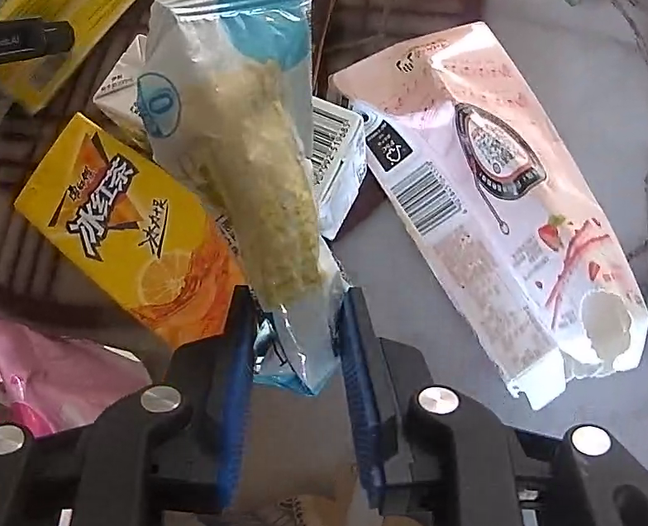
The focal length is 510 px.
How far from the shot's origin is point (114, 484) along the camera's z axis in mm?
63

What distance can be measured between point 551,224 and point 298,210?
0.092 meters

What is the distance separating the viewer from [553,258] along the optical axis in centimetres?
15.5

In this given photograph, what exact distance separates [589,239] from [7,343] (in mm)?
236

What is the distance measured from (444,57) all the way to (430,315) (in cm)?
10.7

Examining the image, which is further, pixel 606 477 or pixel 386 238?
pixel 386 238

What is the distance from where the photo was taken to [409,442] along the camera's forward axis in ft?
0.264

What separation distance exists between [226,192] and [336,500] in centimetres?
15.7

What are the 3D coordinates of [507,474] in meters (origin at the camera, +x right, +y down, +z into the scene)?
(0.027, 0.032, 0.068)

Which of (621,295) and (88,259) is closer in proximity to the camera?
(621,295)

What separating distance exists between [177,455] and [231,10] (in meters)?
0.077

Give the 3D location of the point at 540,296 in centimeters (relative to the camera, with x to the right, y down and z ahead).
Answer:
(7.9, 1.4, 17.4)

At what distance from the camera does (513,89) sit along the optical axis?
0.192 m

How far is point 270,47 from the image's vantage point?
0.278 ft

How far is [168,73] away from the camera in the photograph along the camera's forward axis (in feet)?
0.270

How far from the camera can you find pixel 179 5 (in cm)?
7.9

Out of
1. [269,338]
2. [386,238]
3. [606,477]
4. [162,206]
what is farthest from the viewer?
[386,238]

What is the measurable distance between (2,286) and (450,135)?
238 millimetres

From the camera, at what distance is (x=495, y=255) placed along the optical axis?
18.9 cm

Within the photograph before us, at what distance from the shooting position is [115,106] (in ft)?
0.619

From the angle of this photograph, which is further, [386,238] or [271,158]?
[386,238]

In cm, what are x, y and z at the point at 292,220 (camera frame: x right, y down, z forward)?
(-0.6, -0.8, 10.0)

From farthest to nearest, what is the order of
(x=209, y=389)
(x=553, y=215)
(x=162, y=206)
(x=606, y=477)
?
1. (x=162, y=206)
2. (x=553, y=215)
3. (x=209, y=389)
4. (x=606, y=477)
